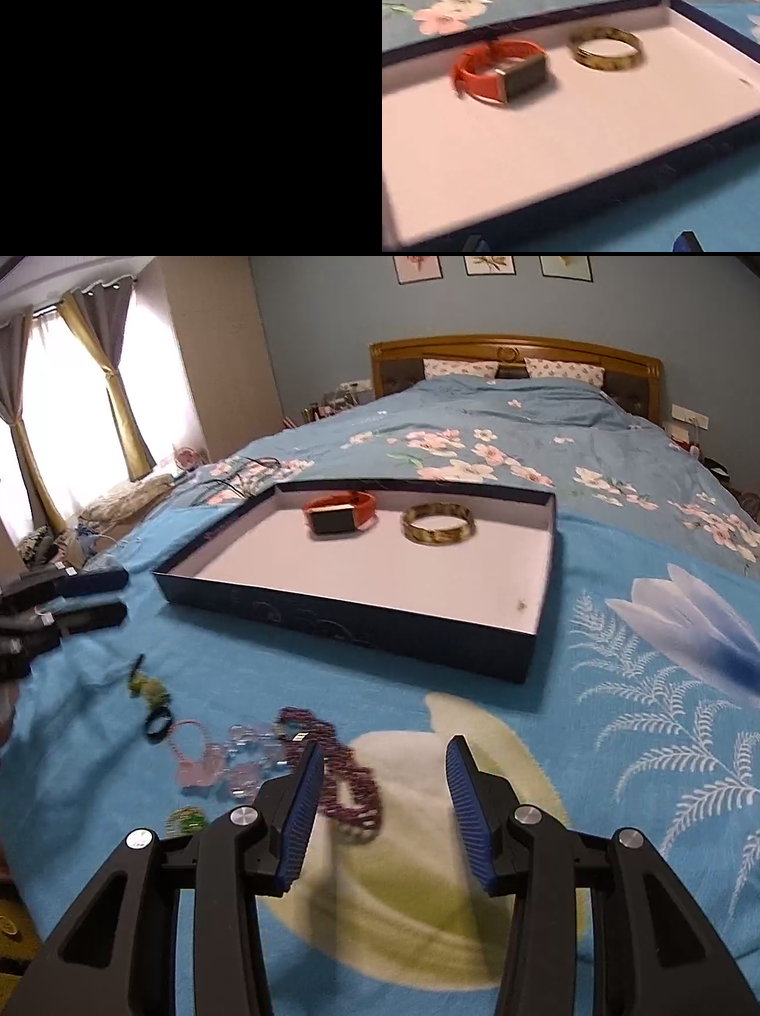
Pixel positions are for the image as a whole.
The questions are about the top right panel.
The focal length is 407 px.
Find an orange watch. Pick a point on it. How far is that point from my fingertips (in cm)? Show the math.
Where the fingertips would meet: at (579, 245), depth ≈ 13.1 cm
Orange watch: at (501, 73), depth ≈ 26.3 cm
Forward = object depth − fingertip depth = 26.3 − 13.1 = 13.2 cm
Right of the fingertips ≈ -5.2 cm
Down from the fingertips ≈ -7.8 cm
Total distance = √(forward² + right² + down²) = √(13.2² + (-5.2)² + (-7.8)²) = 16.2 cm
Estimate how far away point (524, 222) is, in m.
0.178
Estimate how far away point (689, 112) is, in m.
0.277
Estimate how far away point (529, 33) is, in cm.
33.0
